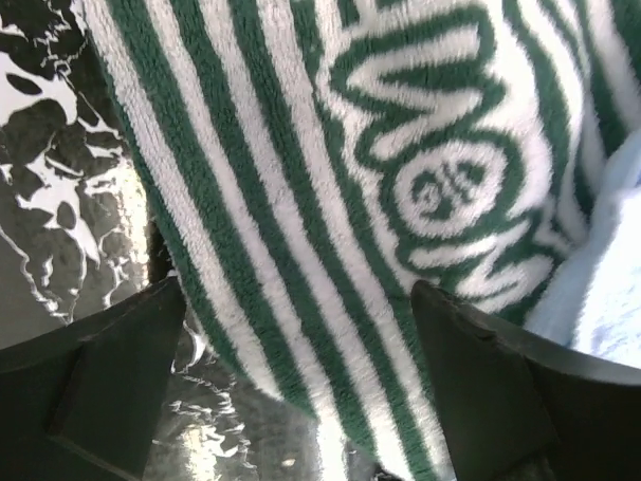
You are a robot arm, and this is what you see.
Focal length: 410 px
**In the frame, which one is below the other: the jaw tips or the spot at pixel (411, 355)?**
the spot at pixel (411, 355)

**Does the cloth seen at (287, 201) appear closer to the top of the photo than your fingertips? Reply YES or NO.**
YES

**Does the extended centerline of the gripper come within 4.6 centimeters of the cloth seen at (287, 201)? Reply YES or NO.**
YES

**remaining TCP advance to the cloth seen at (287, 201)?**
1.7 centimeters

